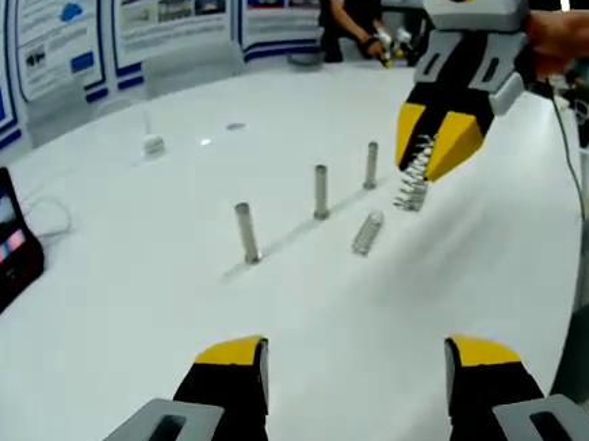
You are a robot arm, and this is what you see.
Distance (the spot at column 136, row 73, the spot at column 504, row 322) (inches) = 88.0
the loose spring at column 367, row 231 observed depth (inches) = 10.4
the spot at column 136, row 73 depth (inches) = 63.5
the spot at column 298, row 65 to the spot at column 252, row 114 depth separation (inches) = 17.3
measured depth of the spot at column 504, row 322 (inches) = 6.8
